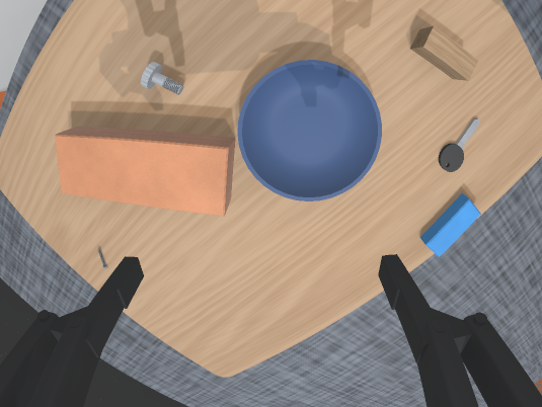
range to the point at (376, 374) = 334 millimeters
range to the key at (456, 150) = 206 millimeters
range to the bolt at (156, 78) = 184 millimeters
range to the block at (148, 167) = 191 millimeters
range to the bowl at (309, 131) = 206 millimeters
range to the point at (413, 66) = 185 millimeters
